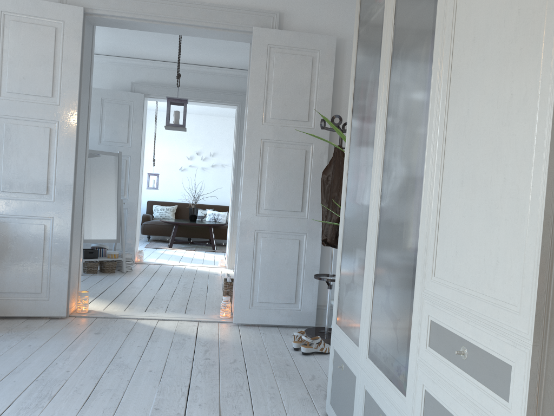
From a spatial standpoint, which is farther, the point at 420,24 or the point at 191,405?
the point at 420,24

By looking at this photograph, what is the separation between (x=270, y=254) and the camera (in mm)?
3814

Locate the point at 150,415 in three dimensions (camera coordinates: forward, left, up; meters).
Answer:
(2.17, 0.58, -0.90)

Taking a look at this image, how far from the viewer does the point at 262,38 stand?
12.3ft

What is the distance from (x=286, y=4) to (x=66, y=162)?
2.11 m

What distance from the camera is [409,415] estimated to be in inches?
54.3

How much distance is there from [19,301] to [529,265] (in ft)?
11.8

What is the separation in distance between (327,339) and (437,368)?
230 centimetres

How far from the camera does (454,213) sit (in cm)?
121

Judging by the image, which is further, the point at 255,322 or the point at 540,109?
the point at 255,322

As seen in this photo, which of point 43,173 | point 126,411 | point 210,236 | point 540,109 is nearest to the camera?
point 540,109

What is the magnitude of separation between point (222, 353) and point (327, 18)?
8.91 ft

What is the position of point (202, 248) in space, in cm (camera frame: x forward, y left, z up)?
(930, 145, -61)

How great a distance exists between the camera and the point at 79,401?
2273 mm

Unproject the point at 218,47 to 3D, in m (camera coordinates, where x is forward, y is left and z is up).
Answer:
(5.80, 0.71, 2.05)

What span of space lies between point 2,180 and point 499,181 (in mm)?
3488

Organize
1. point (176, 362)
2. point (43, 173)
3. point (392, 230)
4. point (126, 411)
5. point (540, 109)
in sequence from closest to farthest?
point (540, 109) < point (126, 411) < point (176, 362) < point (43, 173) < point (392, 230)

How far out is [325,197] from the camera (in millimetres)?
3547

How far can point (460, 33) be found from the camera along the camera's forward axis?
1238 millimetres

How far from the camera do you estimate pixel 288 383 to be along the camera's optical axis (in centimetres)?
268

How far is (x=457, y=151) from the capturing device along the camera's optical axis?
3.97ft

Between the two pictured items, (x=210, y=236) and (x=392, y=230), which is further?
(x=210, y=236)

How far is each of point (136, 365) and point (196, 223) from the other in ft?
20.1
